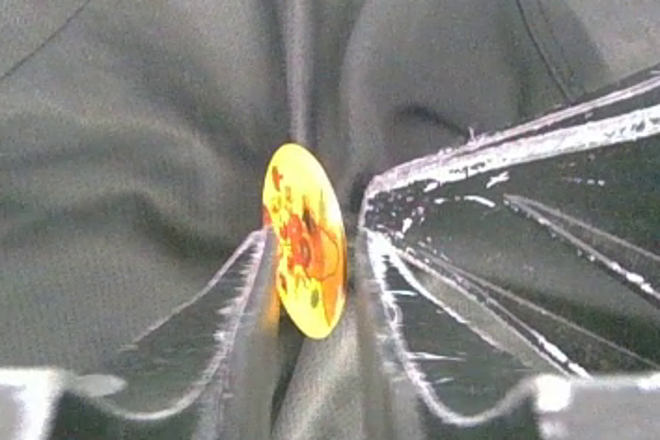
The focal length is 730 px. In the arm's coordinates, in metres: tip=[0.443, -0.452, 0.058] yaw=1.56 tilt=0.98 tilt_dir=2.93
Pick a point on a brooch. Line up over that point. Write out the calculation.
Brooch: pixel (304, 239)
Where the gripper would land: (309, 250)
Gap right in the picture ≈ 0.000 m
Gap up in the picture ≈ 0.002 m
Picture right, in the arm's axes = (cos(yaw), sin(yaw)) = (cos(1.56), sin(1.56)) = (0.011, 1.000)
Picture up, in the arm's axes = (-sin(yaw), cos(yaw)) = (-1.000, 0.011)
Move = gap right · picture right + gap up · picture up = 0.000 · (0.011, 1.000) + 0.002 · (-1.000, 0.011) = (-0.002, 0.000) m
New position = tip + move = (0.443, -0.452) + (-0.002, 0.000) = (0.441, -0.452) m
Distance to move = √((-0.002)² + 0.000²) = 0.002 m
Already lined up (within 0.02 m)? 0.002 < 0.02, so yes
